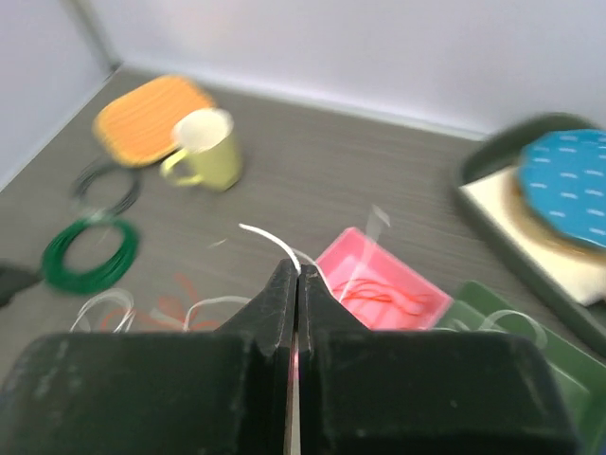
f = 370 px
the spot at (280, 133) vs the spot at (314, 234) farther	the spot at (280, 133)
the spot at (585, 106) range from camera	558 millimetres
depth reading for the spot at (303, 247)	549 millimetres
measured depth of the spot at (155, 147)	660 millimetres
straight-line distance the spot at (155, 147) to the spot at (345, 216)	363 millimetres
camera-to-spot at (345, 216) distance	572 millimetres
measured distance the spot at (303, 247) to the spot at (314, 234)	28 millimetres
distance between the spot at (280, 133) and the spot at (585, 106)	486 millimetres
